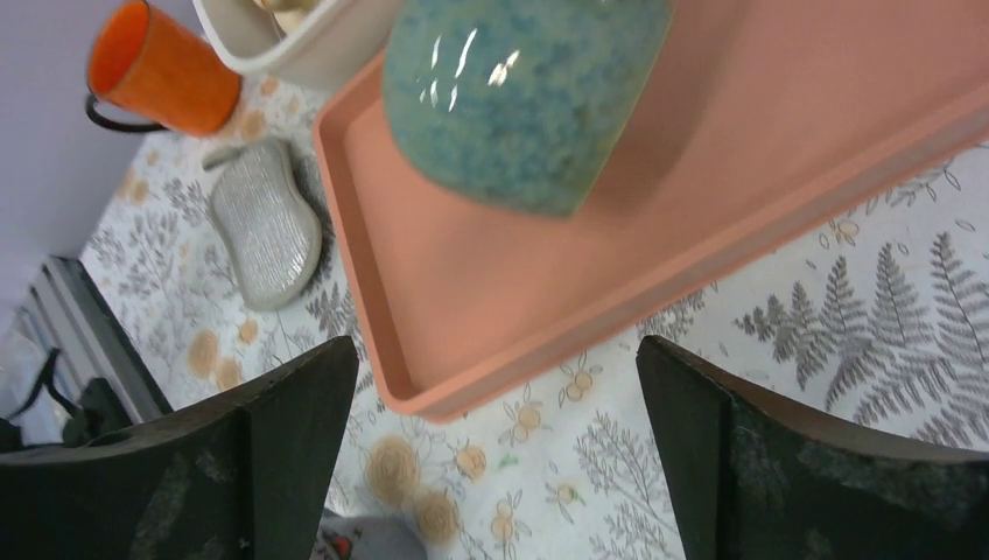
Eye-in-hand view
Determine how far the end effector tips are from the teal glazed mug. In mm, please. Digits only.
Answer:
84
